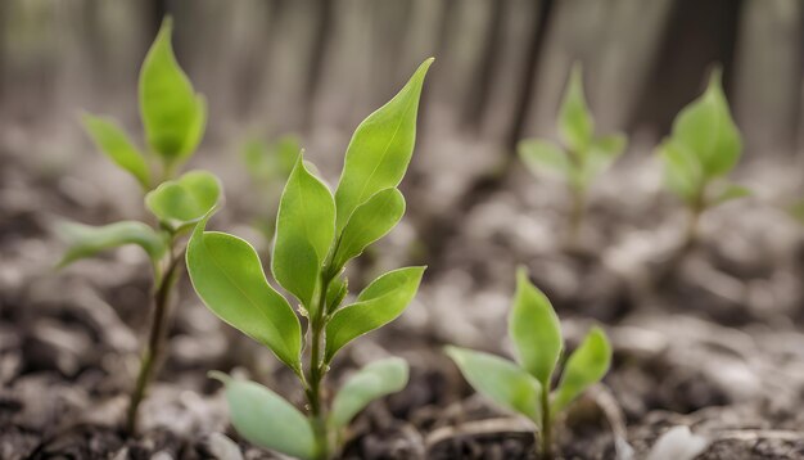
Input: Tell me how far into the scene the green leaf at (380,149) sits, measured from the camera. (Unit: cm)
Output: 23.5
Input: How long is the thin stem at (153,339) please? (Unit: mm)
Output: 46
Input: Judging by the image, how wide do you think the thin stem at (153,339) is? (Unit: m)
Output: 0.004
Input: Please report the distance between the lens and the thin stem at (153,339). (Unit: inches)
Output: 10.8
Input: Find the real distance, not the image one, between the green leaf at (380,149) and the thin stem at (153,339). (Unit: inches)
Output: 3.2
